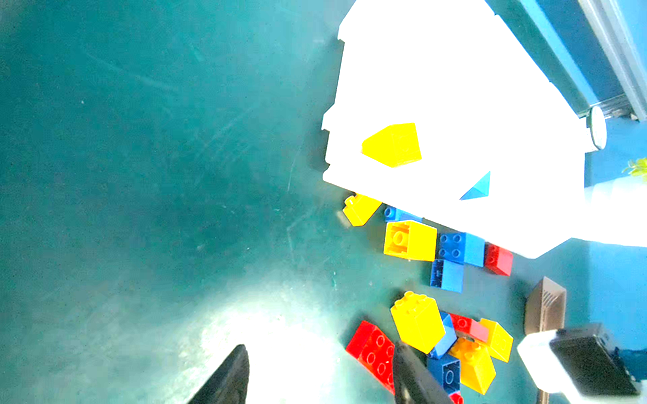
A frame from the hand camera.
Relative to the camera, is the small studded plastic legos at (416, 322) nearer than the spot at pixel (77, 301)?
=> nope
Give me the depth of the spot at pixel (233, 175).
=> 17.0 centimetres
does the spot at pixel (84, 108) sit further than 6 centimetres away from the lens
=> yep
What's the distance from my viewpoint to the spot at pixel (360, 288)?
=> 21.9 centimetres
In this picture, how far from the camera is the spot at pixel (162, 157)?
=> 15.0 centimetres
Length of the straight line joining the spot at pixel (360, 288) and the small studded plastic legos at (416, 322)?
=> 5.7 centimetres
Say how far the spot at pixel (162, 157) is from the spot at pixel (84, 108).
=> 4.4 centimetres
